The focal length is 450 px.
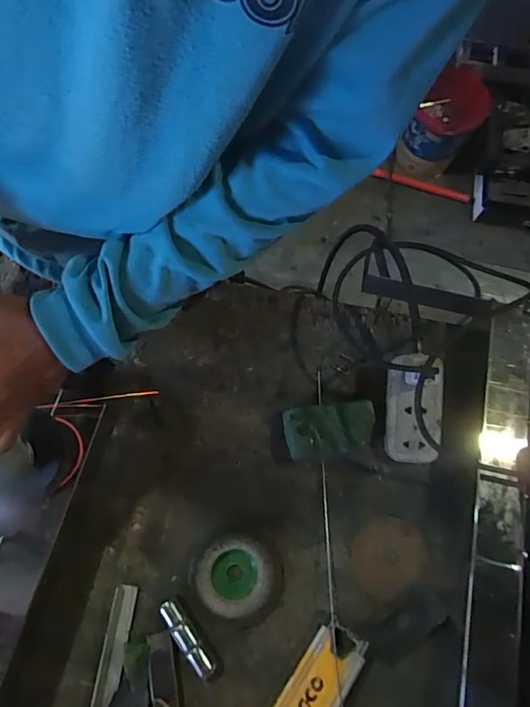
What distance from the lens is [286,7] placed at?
7.03 inches

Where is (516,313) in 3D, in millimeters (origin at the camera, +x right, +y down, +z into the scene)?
(290, -46, 522)

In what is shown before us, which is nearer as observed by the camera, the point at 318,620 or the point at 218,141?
the point at 218,141

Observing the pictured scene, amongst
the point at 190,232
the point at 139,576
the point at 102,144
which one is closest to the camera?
the point at 102,144

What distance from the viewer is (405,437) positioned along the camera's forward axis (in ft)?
1.634

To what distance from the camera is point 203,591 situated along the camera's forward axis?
18.27 inches

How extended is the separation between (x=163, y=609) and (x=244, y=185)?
1.347 ft

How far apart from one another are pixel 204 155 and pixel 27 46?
0.299 ft

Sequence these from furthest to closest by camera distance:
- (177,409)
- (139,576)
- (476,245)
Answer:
(476,245), (177,409), (139,576)

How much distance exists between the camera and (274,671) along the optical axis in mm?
459

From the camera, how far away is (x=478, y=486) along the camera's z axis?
1.523 ft

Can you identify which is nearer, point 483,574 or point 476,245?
point 483,574

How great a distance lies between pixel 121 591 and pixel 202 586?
0.277ft

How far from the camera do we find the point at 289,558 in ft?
1.599

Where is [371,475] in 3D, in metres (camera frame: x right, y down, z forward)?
(0.123, 0.141, 0.522)

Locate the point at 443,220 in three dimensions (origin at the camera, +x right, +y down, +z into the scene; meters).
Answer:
(0.601, -0.447, 1.519)

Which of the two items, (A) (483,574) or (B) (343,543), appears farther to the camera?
(B) (343,543)

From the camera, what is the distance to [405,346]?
553 mm

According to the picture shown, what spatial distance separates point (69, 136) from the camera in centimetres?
24.4

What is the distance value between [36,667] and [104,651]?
65 mm

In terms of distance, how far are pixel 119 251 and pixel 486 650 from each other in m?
0.466

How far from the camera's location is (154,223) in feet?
1.022

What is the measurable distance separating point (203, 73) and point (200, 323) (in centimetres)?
37.1
